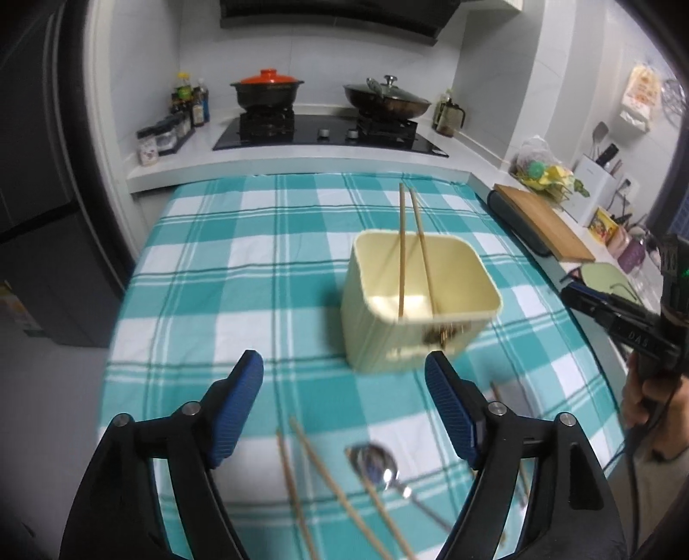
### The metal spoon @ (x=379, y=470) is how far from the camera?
22.5 centimeters

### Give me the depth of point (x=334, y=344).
34.3 centimeters

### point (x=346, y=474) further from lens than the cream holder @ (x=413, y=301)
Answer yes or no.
no

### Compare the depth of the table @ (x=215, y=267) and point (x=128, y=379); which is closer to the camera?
point (x=128, y=379)

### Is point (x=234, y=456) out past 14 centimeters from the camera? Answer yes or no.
yes

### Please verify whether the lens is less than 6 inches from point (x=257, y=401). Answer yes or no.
no

